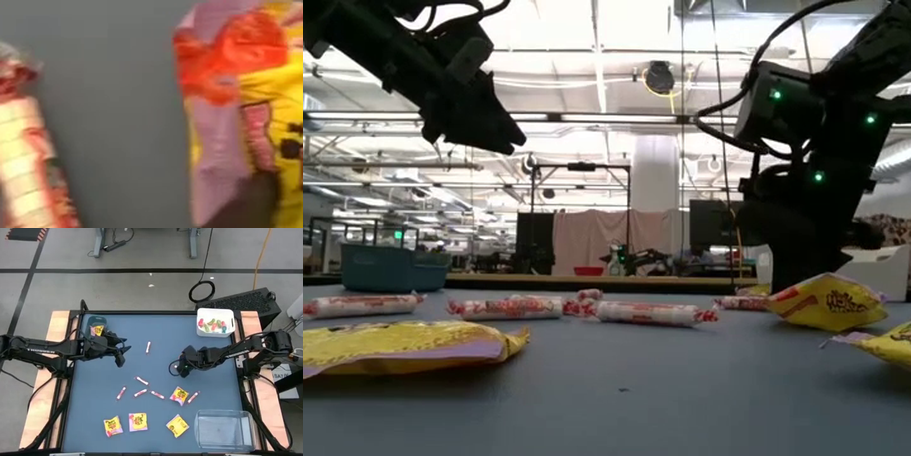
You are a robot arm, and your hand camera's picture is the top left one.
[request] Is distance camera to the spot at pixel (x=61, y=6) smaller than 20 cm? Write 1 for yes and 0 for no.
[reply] 1
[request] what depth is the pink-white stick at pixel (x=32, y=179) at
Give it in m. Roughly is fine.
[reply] 0.10
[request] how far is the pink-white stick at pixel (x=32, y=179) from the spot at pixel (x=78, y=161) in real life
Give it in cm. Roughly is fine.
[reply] 1
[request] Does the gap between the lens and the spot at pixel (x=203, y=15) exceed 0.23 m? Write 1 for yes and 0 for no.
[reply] 0
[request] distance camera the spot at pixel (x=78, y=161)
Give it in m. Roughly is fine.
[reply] 0.11
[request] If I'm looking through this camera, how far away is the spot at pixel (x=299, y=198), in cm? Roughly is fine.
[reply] 8
